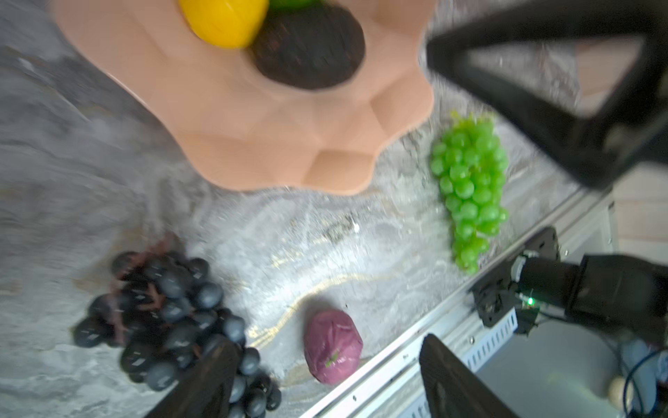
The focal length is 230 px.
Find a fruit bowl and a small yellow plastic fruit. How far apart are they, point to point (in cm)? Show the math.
Fruit bowl: pixel (258, 132), depth ≈ 19.1 cm
Small yellow plastic fruit: pixel (226, 22), depth ≈ 15.7 cm
Gap in the image plane ≈ 6.0 cm
Depth gap = 19.1 - 15.7 = 3.4 cm
Straight-line distance = √(gap in the image plane² + depth gap²) = √(6.0² + 3.4²) = 6.9 cm
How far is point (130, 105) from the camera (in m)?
0.18
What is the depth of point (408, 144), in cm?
27.9
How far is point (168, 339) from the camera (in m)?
0.15
